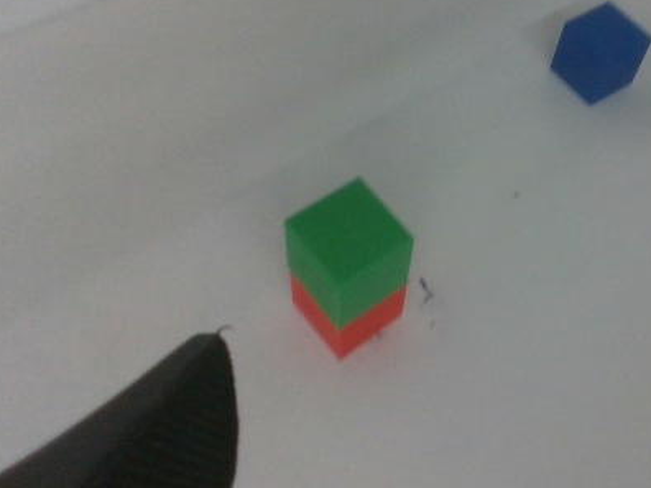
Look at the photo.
Operator: What gripper opening do I need for the blue cube at pixel (600,51)?
Robot: 7.1cm.
Operator: From the camera, how far is the red cube at pixel (347,319)?
Robot: 42.7cm.
Operator: Checking: how far is the blue cube at pixel (600,51) from my camera right now?
Robot: 57.2cm.
Operator: Checking: how far is the green cube at pixel (347,239) from my camera right now?
Robot: 40.2cm.
